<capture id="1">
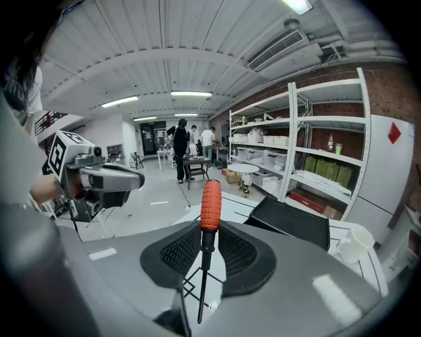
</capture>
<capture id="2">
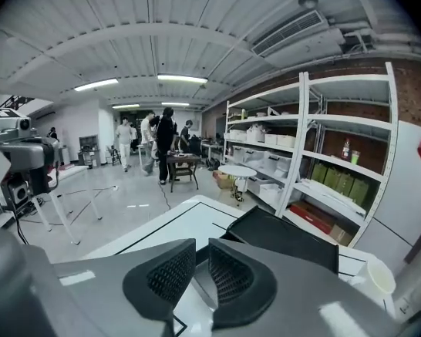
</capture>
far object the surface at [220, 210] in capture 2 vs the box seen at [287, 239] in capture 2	surface at [220, 210] in capture 2
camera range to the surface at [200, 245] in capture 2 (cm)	27
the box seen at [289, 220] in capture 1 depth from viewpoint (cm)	24
